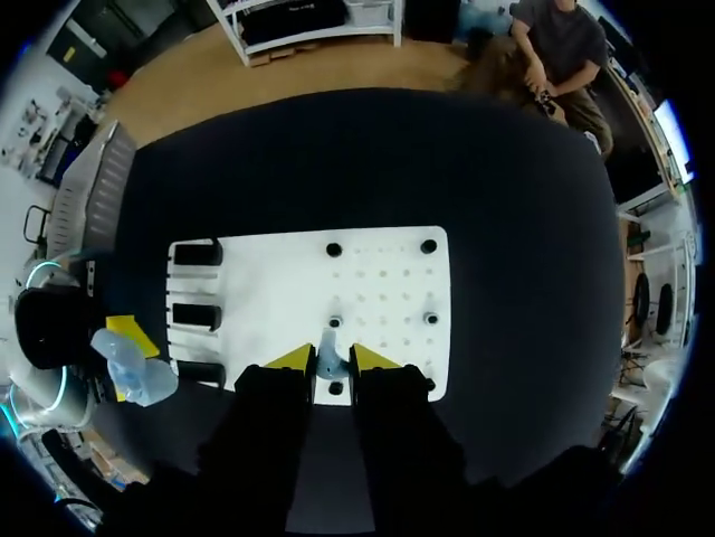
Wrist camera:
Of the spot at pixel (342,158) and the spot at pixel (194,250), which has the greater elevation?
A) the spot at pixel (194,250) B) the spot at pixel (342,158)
A
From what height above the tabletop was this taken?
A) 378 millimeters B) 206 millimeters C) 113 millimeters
B
